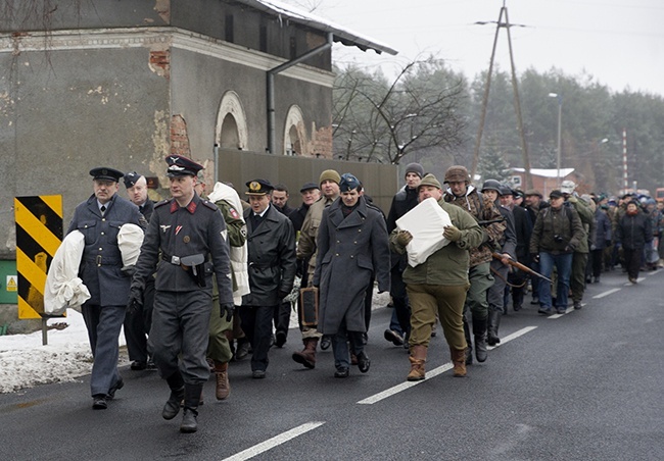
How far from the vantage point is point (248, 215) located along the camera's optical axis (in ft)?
35.2

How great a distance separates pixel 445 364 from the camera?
10852 millimetres

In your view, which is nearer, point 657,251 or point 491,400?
point 491,400

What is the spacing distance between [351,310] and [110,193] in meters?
2.52

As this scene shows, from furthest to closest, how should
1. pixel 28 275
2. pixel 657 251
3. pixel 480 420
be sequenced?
pixel 657 251, pixel 28 275, pixel 480 420

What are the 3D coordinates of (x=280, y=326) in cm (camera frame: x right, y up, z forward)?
(-57, -107, 1236)

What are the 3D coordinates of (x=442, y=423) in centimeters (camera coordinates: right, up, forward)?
(79, -137, 788)

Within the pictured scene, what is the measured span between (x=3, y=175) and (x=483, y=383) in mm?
10596

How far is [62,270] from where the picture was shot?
8.80m

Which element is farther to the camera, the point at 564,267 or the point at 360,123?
the point at 360,123

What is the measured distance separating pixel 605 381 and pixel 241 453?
4.13m

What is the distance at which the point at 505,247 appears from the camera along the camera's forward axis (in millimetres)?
12938

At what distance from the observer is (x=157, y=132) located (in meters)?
16.9

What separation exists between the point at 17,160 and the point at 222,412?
10371mm

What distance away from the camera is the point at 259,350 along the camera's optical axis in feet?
33.6

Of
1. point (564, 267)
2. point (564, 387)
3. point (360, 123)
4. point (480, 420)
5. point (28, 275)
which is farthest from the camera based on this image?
point (360, 123)

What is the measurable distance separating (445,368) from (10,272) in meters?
7.03

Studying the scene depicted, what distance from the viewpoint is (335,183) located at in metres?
11.4

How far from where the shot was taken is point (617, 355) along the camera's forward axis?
11.6m

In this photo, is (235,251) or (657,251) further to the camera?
(657,251)

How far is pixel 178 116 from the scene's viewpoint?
17047 mm

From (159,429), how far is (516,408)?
2.71 meters

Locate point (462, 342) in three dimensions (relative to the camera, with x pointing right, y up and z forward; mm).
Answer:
(1182, -1015, 10086)
